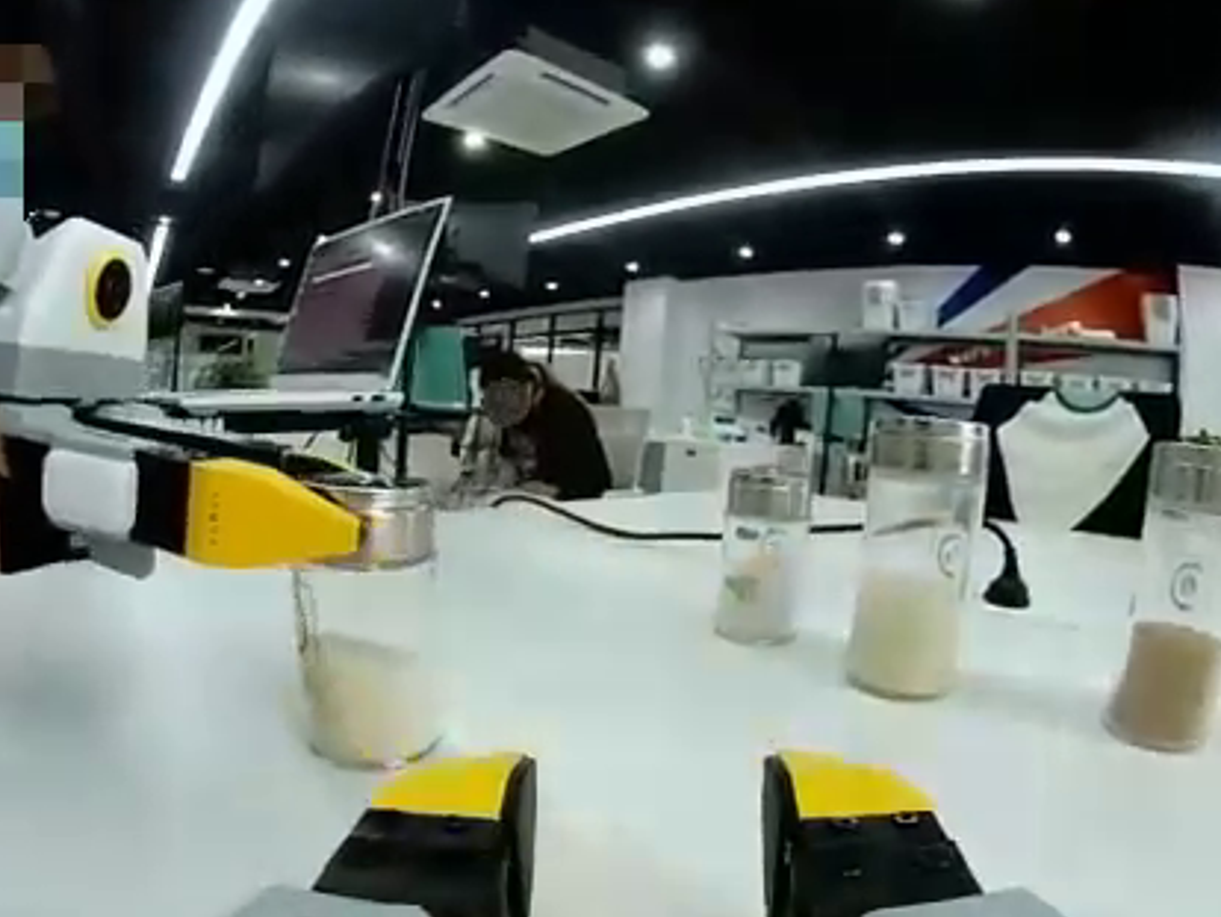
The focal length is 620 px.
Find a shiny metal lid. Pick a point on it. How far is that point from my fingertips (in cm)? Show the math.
Where the fingertips would meet: pixel (698, 734), depth ≈ 12.8 cm
Shiny metal lid: pixel (762, 493), depth ≈ 30.9 cm
Ahead = object depth − fingertip depth = 30.9 − 12.8 = 18.1 cm
Right of the fingertips ≈ 4.7 cm
Down from the fingertips ≈ -4.9 cm
Straight-line distance = √(ahead² + right² + down²) = √(18.1² + 4.7² + (-4.9)²) = 19.3 cm
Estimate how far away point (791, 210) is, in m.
4.918
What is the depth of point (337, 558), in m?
0.153
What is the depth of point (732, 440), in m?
4.034
